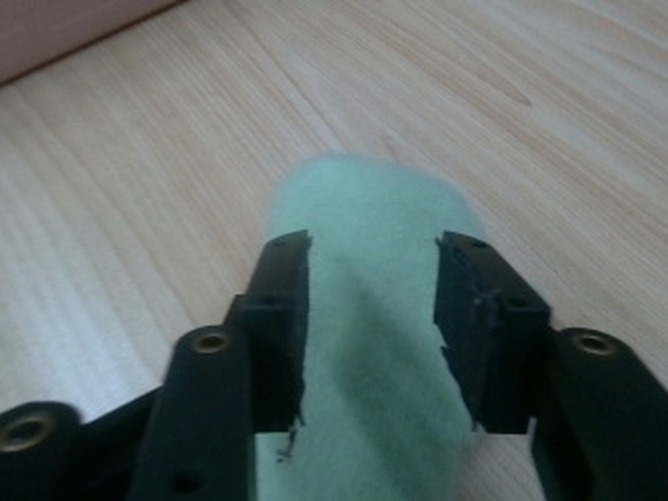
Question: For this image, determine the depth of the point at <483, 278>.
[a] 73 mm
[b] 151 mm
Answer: [a] 73 mm

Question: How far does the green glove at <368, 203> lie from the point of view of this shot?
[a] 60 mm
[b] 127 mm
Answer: [b] 127 mm

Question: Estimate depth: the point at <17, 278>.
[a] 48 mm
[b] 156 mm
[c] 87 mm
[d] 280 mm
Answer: [b] 156 mm

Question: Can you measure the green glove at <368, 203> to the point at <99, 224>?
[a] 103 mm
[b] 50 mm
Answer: [a] 103 mm

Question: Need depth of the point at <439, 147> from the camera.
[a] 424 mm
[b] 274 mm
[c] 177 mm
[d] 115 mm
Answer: [c] 177 mm

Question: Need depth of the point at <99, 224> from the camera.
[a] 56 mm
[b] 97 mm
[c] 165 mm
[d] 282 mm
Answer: [c] 165 mm

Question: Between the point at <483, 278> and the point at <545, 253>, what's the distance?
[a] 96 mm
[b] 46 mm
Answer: [a] 96 mm

